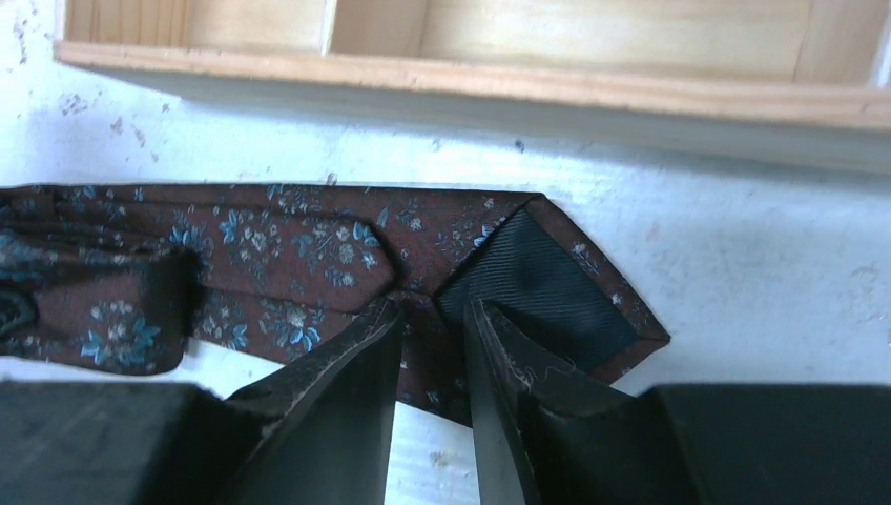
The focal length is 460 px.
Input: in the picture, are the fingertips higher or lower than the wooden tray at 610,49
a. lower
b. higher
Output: a
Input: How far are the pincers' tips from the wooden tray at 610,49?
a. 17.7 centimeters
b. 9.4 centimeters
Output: b
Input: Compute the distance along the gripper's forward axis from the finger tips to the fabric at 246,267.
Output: 2.5 centimeters
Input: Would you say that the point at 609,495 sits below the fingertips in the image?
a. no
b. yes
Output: b
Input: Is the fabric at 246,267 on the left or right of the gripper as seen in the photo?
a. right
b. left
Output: b
